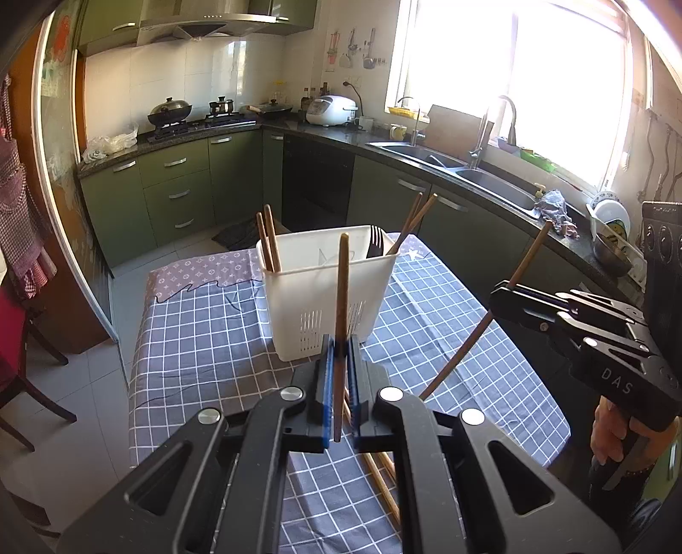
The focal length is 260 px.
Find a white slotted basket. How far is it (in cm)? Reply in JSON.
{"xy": [301, 293], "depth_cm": 25.2}
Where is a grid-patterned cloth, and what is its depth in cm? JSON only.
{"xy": [204, 343], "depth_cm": 33.5}
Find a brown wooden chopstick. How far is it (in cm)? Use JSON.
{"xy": [271, 231], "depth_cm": 19.1}
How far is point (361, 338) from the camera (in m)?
0.357
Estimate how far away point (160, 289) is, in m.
0.399
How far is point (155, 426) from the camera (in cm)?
22.5
